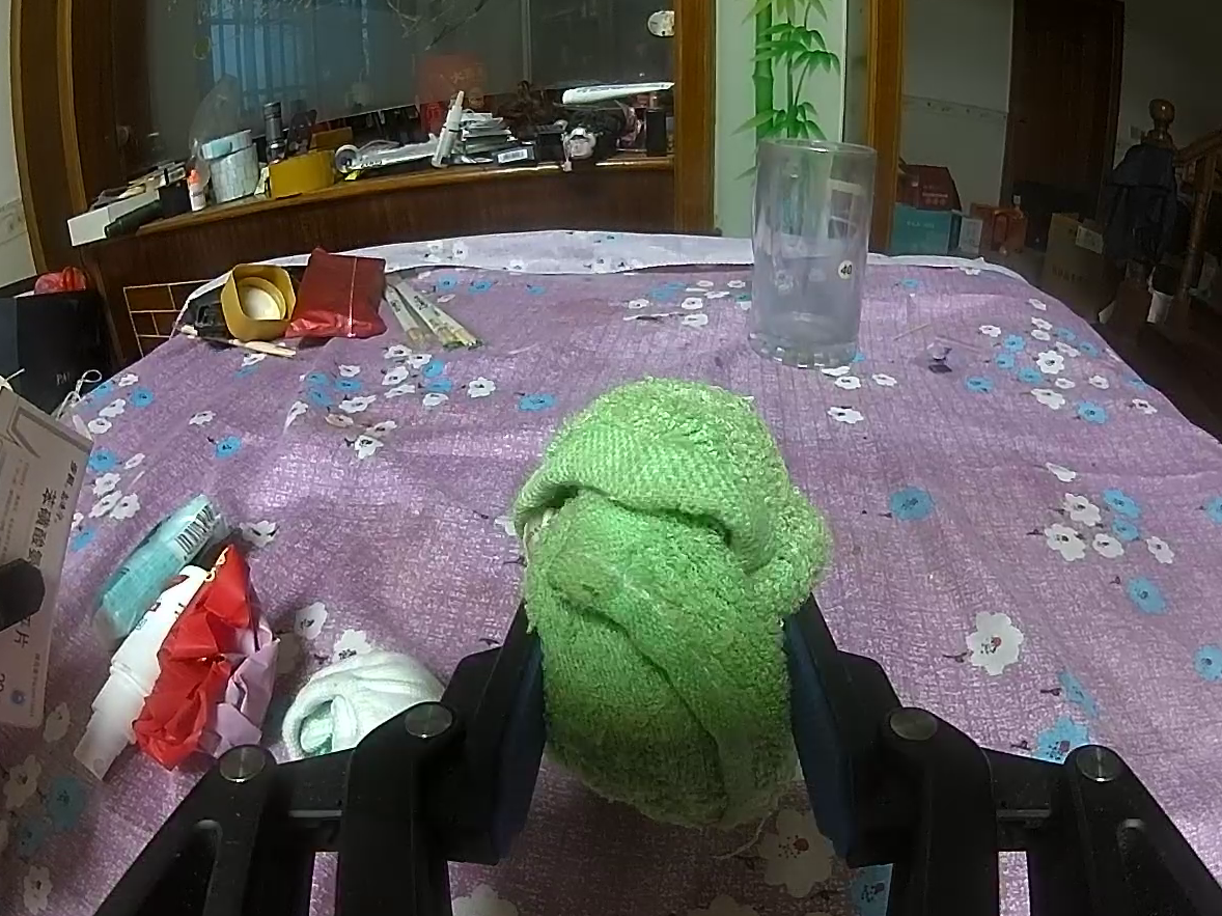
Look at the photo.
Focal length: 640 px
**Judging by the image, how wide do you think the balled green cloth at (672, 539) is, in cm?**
About 4.5 centimeters

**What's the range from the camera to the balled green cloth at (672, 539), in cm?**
About 9.8 centimeters

